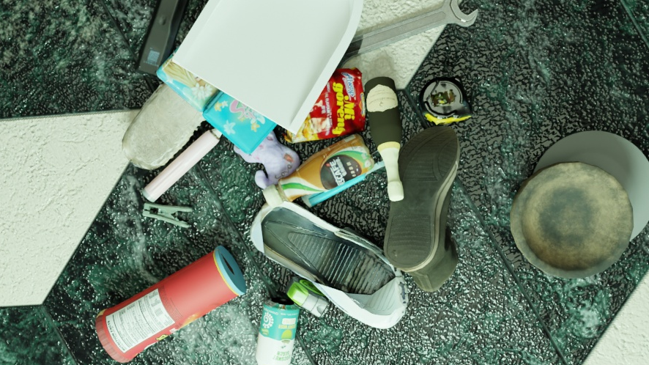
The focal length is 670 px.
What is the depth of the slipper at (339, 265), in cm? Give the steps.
Edge pixels: (261, 209), (405, 311)
Actual size parallel to the image plane ~ 26.3 cm
Size in the image = sqrt((405 - 261)**2 + (311 - 209)**2) = 176 px
Distance from the camera = focal length * actual size / size in the image = 670 * 26.3 / 176 = 100.1 cm
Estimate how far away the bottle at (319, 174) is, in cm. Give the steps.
Edge pixels: (267, 203), (369, 150)
Actual size parallel to the image plane ~ 16.8 cm
Size in the image = sqrt((369 - 267)**2 + (203 - 150)**2) = 115 px
Distance from the camera = focal length * actual size / size in the image = 670 * 16.8 / 115 = 97.9 cm
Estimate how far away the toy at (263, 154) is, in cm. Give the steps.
Edge pixels: (234, 145), (263, 189)
Actual size parallel to the image plane ~ 8.0 cm
Size in the image = sqrt((263 - 234)**2 + (189 - 145)**2) = 53 px
Distance from the camera = focal length * actual size / size in the image = 670 * 8.0 / 53 = 101.1 cm
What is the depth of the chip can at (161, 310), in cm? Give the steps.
Edge pixels: (101, 344), (238, 264)
Actual size parallel to the image plane ~ 23.8 cm
Size in the image = sqrt((238 - 101)**2 + (344 - 264)**2) = 159 px
Distance from the camera = focal length * actual size / size in the image = 670 * 23.8 / 159 = 100.3 cm
